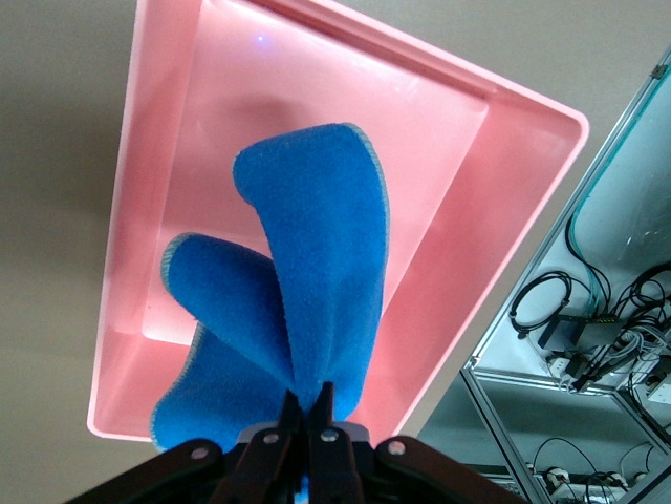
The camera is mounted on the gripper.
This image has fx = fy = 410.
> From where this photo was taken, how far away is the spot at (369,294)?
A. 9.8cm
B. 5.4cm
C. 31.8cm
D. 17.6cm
D
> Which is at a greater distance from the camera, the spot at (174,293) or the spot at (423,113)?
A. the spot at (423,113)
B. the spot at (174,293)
A
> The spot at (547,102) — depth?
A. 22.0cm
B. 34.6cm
A
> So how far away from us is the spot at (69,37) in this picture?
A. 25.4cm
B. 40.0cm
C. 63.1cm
A
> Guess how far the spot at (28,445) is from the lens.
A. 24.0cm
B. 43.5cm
B
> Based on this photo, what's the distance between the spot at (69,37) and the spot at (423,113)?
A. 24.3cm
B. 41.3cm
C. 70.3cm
A
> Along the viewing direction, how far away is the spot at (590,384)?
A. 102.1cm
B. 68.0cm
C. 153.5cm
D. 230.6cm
C
